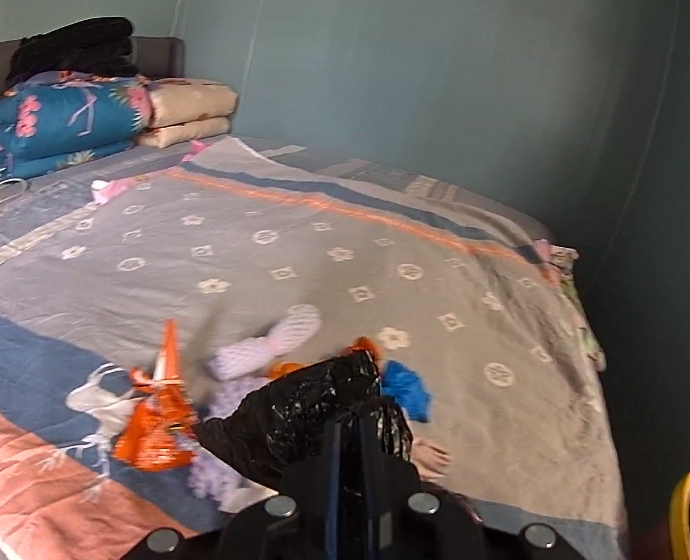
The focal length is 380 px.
Operator: Point column 286, row 145 farther than point column 542, row 459 by, in millimeters?
Robot: 1523mm
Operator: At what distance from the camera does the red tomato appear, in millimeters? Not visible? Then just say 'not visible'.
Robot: not visible
Operator: Point column 164, row 56 and the crumpled black plastic bag at pixel column 303, row 407: distance, in millimeters? Not visible? Then just say 'not visible'.
Robot: 2532mm
